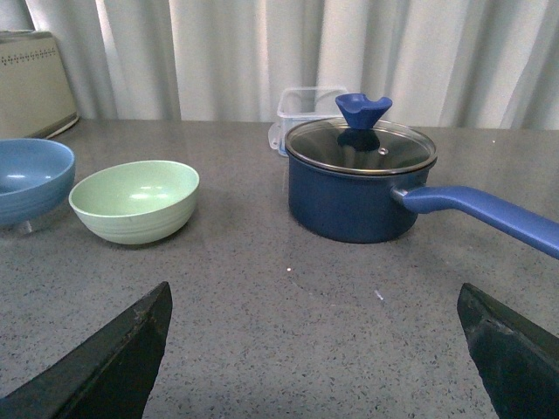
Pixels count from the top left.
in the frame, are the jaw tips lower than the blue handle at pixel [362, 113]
yes

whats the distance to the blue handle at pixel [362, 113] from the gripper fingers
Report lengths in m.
0.305 m

